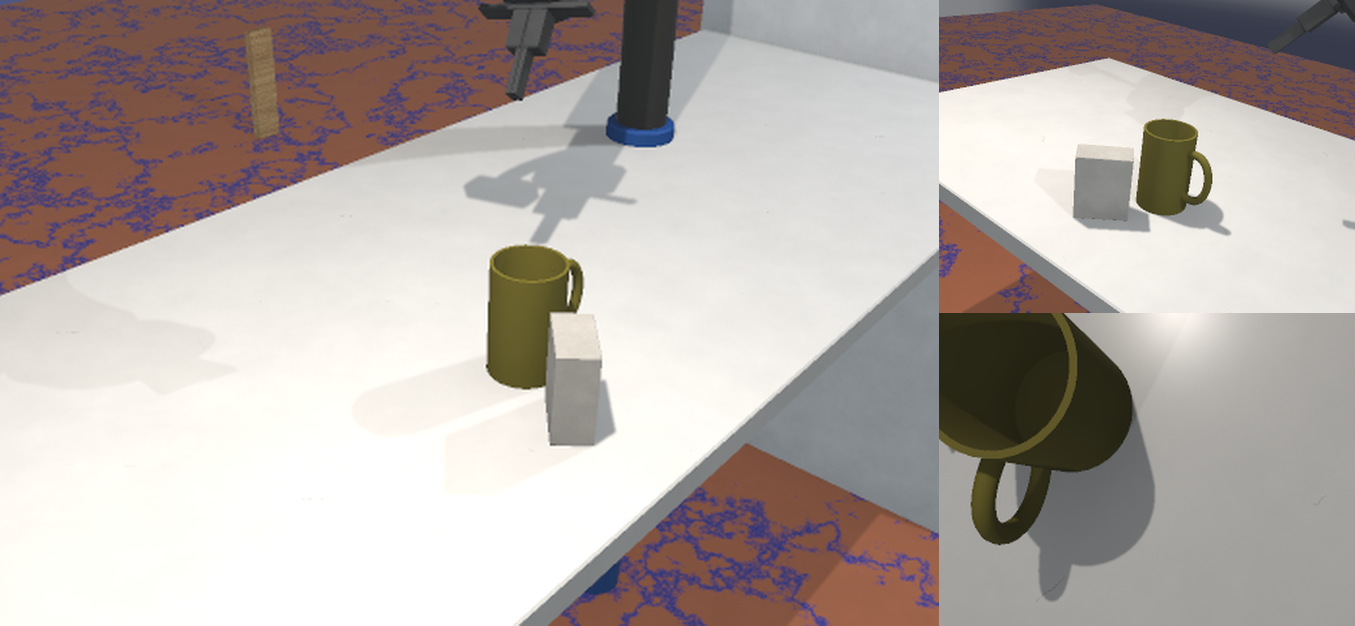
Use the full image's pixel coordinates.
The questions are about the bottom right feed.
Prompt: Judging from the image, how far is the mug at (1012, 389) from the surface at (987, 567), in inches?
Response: 3.8 inches

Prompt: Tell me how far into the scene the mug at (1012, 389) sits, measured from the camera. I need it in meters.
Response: 0.333 meters

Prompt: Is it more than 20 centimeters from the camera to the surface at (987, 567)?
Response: yes

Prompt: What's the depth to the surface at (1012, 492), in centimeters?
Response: 34.1 centimeters

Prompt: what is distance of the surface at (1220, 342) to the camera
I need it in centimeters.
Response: 32.6 centimeters

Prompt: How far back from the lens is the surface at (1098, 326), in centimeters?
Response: 33.8 centimeters

